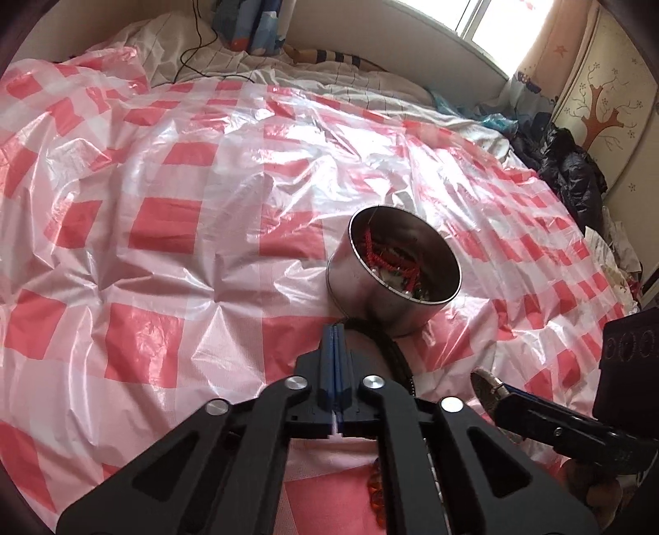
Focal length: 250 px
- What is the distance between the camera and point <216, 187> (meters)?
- approximately 0.21 meters
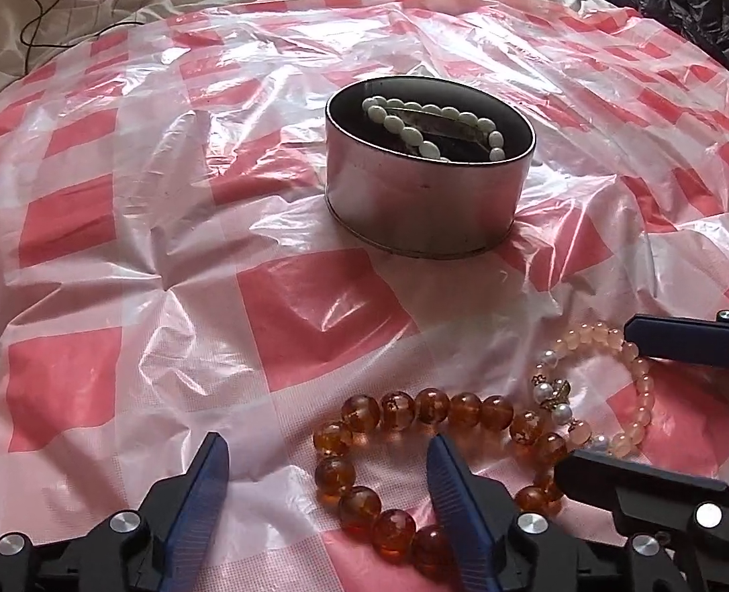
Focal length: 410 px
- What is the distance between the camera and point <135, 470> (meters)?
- approximately 0.10 meters
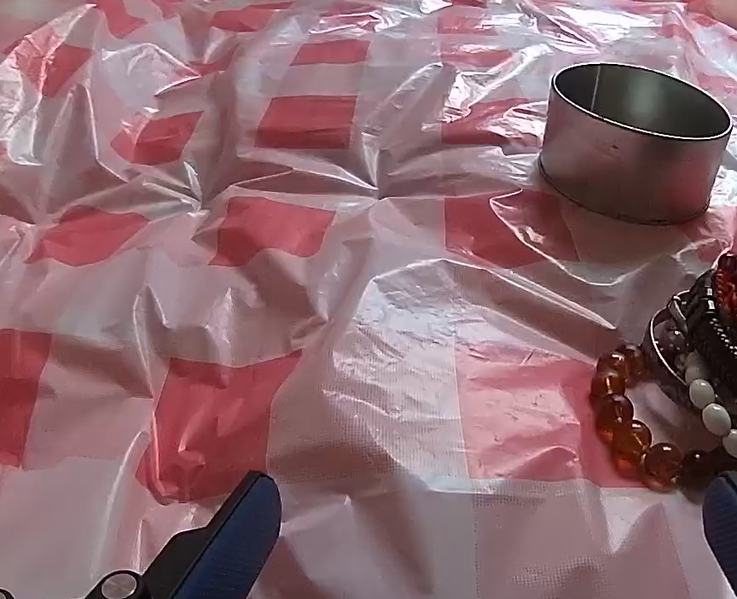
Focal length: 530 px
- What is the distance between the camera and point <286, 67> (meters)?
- approximately 0.36 meters
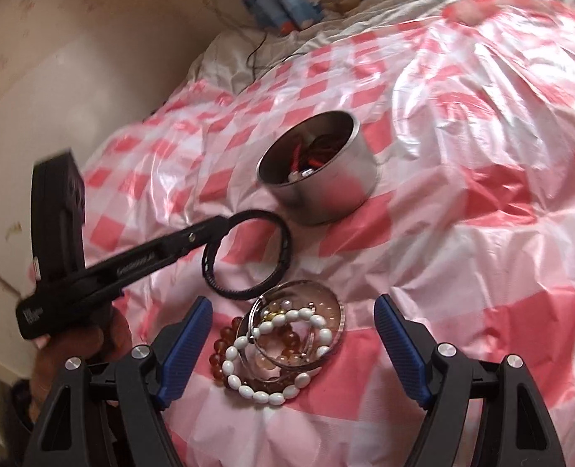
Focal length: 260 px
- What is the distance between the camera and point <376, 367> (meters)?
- approximately 0.11 meters
